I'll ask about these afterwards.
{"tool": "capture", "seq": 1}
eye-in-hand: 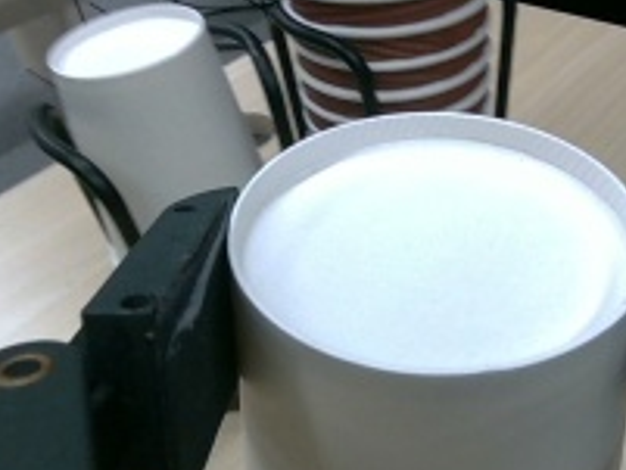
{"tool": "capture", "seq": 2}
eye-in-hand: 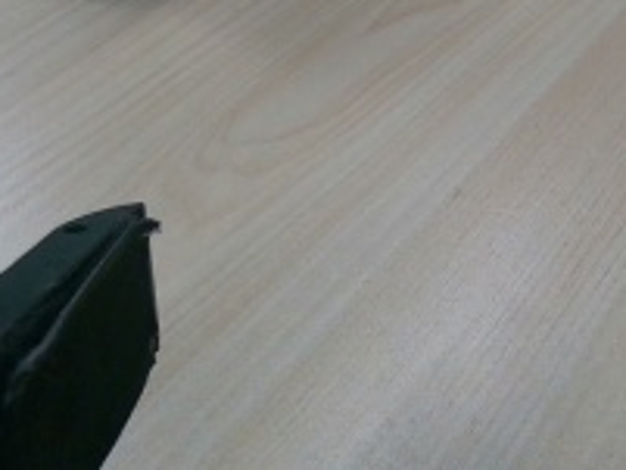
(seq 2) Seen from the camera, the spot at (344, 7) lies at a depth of 25.3 cm.
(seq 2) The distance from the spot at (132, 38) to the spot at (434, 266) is 15.6 cm.
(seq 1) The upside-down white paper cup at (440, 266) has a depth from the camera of 8.8 cm.
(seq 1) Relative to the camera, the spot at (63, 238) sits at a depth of 40.1 cm.
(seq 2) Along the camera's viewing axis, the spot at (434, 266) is 17.2 cm out.
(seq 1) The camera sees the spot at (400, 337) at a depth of 8.0 cm.
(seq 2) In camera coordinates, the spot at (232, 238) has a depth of 18.8 cm.
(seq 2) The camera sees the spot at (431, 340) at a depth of 15.9 cm.
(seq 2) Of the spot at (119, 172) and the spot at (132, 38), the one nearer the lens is the spot at (119, 172).
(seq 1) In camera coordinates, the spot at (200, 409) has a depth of 8.3 cm.
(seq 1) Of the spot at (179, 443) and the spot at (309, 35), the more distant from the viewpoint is the spot at (309, 35).
